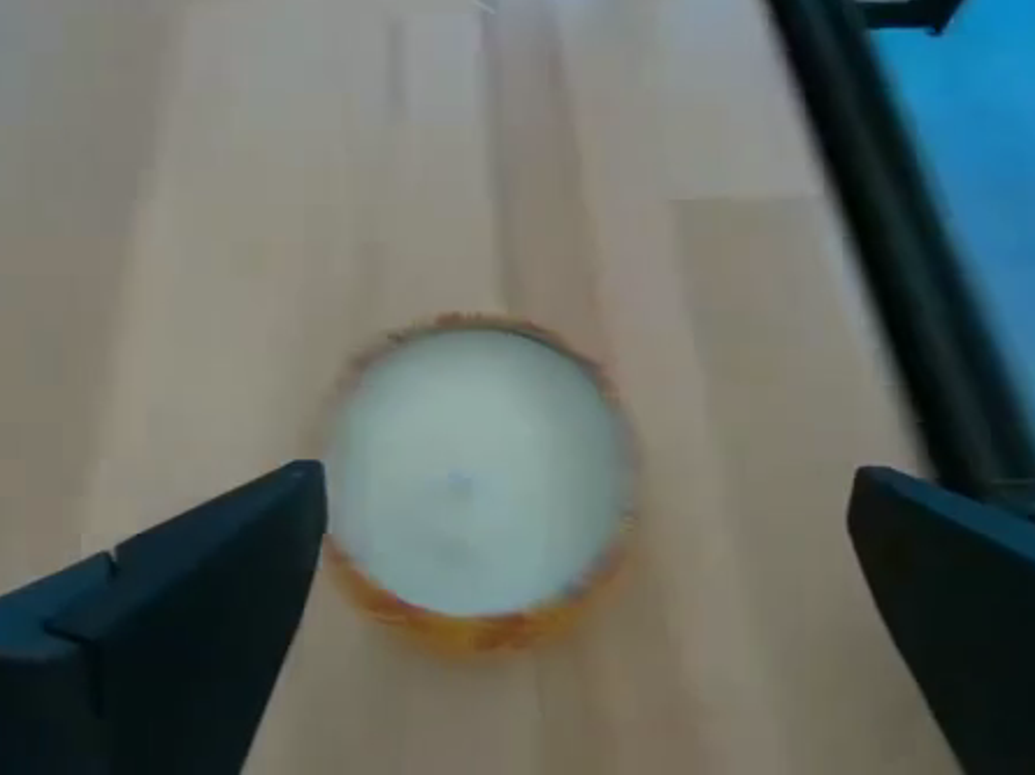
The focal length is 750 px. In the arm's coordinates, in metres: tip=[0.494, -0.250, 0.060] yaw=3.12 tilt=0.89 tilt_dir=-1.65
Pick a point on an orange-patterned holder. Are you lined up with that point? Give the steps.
Orange-patterned holder: at (453, 634)
Going straight down, the gripper lands at: (565, 545)
Error right in the image ≈ -0.020 m
Error up in the image ≈ -0.013 m
Image right, in the arm's axes = (cos(yaw), sin(yaw)) = (cos(3.12), sin(3.12)) = (-1.000, 0.022)
Image up, in the arm's axes = (-sin(yaw), cos(yaw)) = (-0.022, -1.000)
Move = error right * image right + error up * image up = -0.020 * (-1.000, 0.022) + (-0.013) * (-0.022, -1.000) = (0.020, 0.013) m
New position = tip + move = (0.494, -0.250) + (0.020, 0.013) = (0.514, -0.237) m
Distance to move = sqrt(0.020^2 + 0.013^2) = 0.024 m
Lined up (within 0.02 m)? 0.024 >= 0.02, so no
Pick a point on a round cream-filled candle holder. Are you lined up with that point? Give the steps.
Round cream-filled candle holder: at (474, 590)
Going straight down, the gripper lands at: (565, 545)
Error right in the image ≈ -0.016 m
Error up in the image ≈ -0.007 m
Image right, in the arm's axes = (cos(yaw), sin(yaw)) = (cos(3.12), sin(3.12)) = (-1.000, 0.022)
Image up, in the arm's axes = (-sin(yaw), cos(yaw)) = (-0.022, -1.000)
Move = error right * image right + error up * image up = -0.016 * (-1.000, 0.022) + (-0.007) * (-0.022, -1.000) = (0.016, 0.007) m
New position = tip + move = (0.494, -0.250) + (0.016, 0.007) = (0.510, -0.243) m
Distance to move = sqrt(0.016^2 + 0.007^2) = 0.017 m
Lined up (within 0.02 m)? 0.017 < 0.02, so yes
